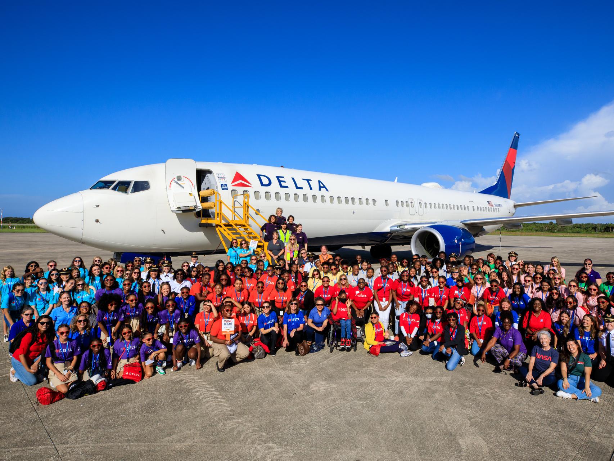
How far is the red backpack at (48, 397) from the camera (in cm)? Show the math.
Opposite edges: (37, 389), (63, 398)
Actual size ≈ 32.5 cm
Size in pixels = √((63 − 37)² + (398 − 389)²) = 28 px
Focal length ≈ 390 px
Distance = focal length × actual size ÷ size in pixels = 390 × 32.5 ÷ 28 = 452.7 cm
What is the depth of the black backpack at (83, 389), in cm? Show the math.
Opposite edges: (65, 395), (95, 386)
Actual size ≈ 39.5 cm
Size in pixels = √((95 − 65)² + (395 − 386)²) = 31 px
Distance = focal length × actual size ÷ size in pixels = 390 × 39.5 ÷ 31 = 496.9 cm
